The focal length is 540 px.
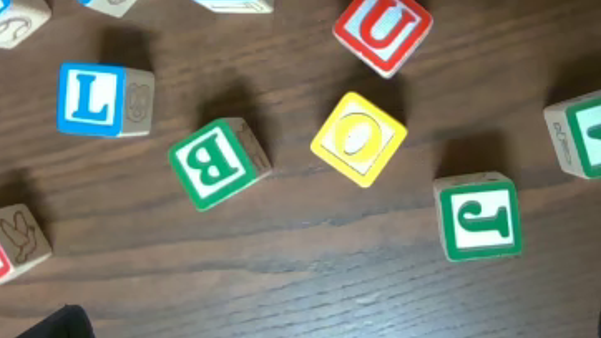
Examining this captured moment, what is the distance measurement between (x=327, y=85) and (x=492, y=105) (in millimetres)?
75

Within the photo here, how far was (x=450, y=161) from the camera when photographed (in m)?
0.243

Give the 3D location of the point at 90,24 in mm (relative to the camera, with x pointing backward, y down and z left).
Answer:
(-264, -71, 102)

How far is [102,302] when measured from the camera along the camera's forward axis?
0.277 metres

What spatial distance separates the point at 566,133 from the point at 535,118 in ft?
0.089

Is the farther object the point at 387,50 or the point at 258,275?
the point at 258,275

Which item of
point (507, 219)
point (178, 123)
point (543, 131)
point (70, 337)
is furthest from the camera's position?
point (178, 123)

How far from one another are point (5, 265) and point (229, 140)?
11.9 centimetres

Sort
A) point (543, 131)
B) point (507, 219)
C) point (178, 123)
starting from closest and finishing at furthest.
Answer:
point (507, 219)
point (543, 131)
point (178, 123)

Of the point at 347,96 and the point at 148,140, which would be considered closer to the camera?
the point at 347,96

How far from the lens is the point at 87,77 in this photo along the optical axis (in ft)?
0.770

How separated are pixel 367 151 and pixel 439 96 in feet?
0.163

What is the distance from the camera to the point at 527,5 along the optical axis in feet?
0.759

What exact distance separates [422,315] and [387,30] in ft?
0.434

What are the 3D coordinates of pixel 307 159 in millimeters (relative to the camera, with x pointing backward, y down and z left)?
(-254, -4, -4)

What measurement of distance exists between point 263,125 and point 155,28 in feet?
0.229

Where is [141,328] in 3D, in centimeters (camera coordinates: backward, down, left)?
(-27.5, 7.9, 7.8)

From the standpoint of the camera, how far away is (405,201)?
24.8cm

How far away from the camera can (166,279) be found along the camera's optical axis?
271 millimetres

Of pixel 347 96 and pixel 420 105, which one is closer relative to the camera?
pixel 347 96

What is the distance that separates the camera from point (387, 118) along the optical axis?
216 mm

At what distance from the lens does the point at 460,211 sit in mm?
215

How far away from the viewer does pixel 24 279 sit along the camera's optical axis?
0.283 metres
